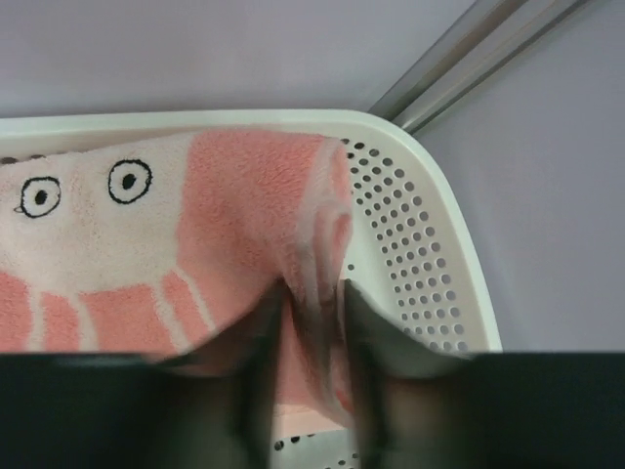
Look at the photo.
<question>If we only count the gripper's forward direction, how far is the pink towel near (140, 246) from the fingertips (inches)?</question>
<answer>About 1.2 in.</answer>
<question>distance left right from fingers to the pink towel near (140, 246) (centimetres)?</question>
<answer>Left: 8.0 cm.</answer>
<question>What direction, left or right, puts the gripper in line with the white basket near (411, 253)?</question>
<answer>Right.</answer>
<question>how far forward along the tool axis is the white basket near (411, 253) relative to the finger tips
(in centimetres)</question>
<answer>About 9.4 cm.</answer>
